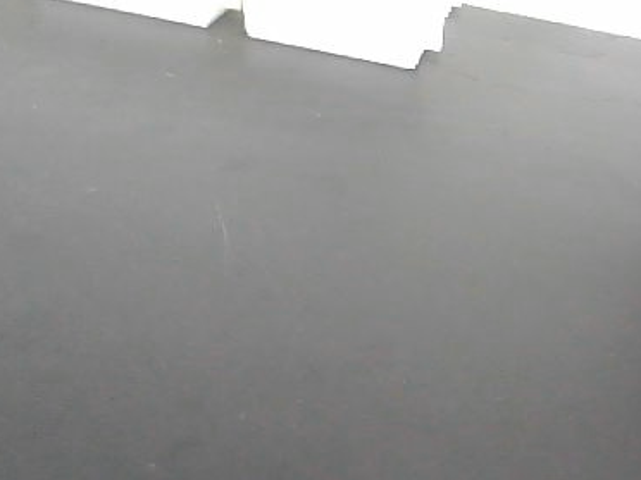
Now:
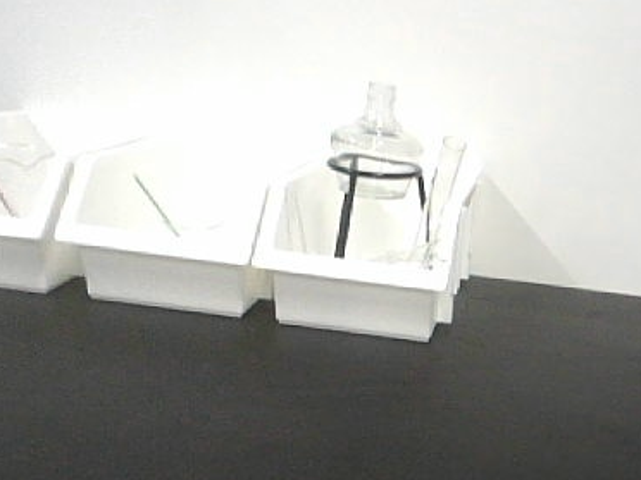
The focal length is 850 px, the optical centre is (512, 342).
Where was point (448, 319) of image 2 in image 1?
[437, 47]
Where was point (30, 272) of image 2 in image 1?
out of view
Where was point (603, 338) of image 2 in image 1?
[605, 80]
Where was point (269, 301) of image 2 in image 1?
[238, 12]
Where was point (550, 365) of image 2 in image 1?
[546, 104]
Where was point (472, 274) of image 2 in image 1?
[466, 2]
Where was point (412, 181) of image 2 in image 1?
out of view
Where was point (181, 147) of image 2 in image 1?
out of view
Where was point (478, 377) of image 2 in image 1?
[468, 111]
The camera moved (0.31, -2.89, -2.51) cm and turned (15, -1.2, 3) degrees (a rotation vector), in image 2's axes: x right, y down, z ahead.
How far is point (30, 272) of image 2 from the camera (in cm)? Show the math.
Match in image 1: out of view, so can't triangulate
Depth by eye ≈ 71.1 cm
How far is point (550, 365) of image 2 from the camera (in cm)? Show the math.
Match in image 1: (546, 104)
Lens distortion: small
Without the rotation = (546, 104) rotated by (-15, 1.2, -3) degrees = (556, 330)
Parallax in y = 330 − 365 = -35 px
Pixels from centre = 330 − 342 = -12 px
Depth = (focal length × move down − pixels from centre × move ahead) / parallax = (850 × (-2.89) − (-12) × (-2.51)) / (-35) = (-2456.5 − 30.12) / (-35) = -2486.62 / (-35) = 71.0 cm
